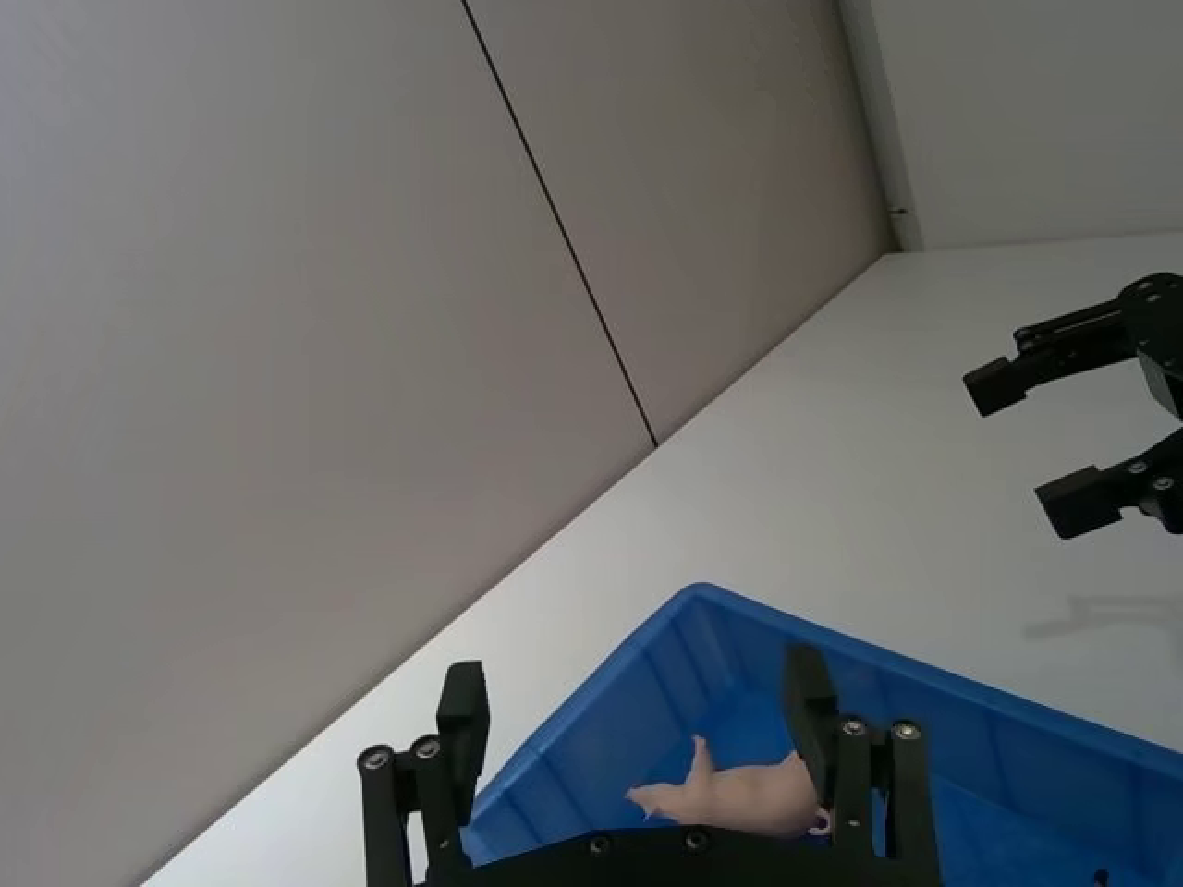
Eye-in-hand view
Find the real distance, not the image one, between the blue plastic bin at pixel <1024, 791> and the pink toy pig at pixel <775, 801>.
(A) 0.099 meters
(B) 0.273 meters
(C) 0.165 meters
A
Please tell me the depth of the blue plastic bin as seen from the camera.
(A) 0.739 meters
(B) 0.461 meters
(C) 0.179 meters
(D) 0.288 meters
D
